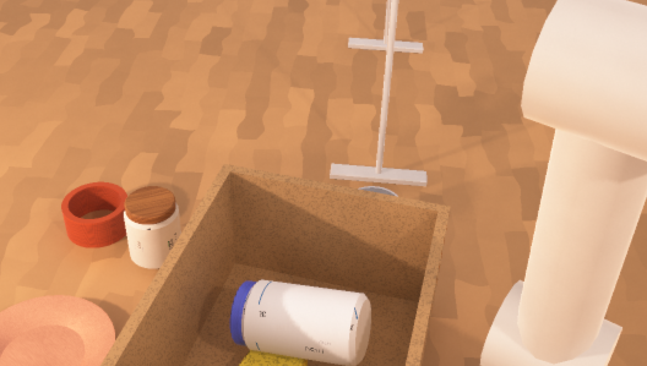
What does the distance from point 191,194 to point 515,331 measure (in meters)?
0.634

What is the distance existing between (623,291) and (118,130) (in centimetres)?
87.0

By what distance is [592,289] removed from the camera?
62.9cm

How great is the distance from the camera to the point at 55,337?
0.976m

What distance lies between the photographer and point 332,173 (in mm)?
1248

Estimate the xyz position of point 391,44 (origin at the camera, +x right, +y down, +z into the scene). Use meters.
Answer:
(0.100, -0.203, 1.099)

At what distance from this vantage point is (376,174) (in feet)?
4.097

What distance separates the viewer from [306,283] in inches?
41.92

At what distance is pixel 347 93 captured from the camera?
4.806 ft

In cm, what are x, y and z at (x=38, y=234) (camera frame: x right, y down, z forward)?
(-42.4, 7.6, 112.8)

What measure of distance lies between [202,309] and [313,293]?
17.9 centimetres

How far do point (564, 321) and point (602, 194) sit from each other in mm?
166

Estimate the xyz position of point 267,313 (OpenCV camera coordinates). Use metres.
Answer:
(-0.064, 0.151, 0.876)

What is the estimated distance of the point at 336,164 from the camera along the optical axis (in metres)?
1.266

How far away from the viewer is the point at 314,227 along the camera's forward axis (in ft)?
3.308

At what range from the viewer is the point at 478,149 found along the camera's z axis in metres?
1.333
